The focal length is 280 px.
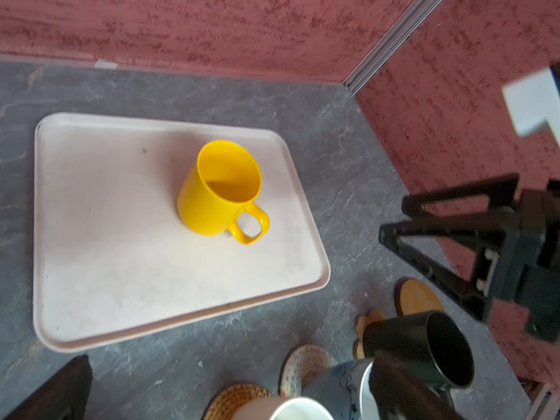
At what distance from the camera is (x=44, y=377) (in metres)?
0.23

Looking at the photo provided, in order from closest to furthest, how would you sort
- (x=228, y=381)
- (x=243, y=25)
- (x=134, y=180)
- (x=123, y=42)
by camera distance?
(x=228, y=381) → (x=134, y=180) → (x=123, y=42) → (x=243, y=25)

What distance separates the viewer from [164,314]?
0.31 meters

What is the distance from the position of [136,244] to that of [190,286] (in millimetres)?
80

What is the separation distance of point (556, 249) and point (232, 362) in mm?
292

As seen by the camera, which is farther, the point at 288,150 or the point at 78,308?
the point at 288,150

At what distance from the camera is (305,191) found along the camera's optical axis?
0.52 metres

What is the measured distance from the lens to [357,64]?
77.8 centimetres

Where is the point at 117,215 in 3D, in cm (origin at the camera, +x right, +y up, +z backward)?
(-19.9, -0.6, -31.9)

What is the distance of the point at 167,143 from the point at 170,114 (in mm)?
59

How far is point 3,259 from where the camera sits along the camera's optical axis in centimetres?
24.1

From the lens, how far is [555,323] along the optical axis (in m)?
0.18

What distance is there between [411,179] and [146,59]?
65.2cm

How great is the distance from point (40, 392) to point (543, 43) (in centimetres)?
78.5

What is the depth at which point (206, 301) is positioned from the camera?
1.113 ft

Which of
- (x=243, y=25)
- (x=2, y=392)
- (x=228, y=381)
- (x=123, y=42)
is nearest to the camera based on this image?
(x=2, y=392)

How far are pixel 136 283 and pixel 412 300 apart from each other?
0.45 metres

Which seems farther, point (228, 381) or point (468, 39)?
point (468, 39)

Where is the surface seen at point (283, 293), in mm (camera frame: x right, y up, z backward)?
(2, -109, -404)

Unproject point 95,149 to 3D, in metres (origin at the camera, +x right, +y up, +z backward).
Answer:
(-0.242, 0.074, -0.336)

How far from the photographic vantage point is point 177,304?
12.54 inches

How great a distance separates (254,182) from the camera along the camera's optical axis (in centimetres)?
33.5

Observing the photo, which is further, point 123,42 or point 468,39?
point 468,39
